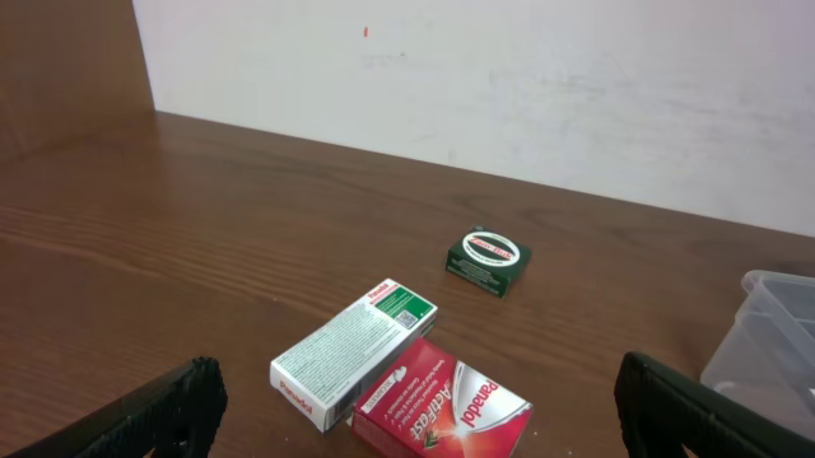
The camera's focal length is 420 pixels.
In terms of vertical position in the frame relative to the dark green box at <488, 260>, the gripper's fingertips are further down.
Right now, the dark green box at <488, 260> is 30 cm from the gripper tips.
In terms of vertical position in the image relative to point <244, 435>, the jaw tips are further up.
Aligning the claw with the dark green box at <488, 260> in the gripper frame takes 7 cm to the right and 12 cm down.
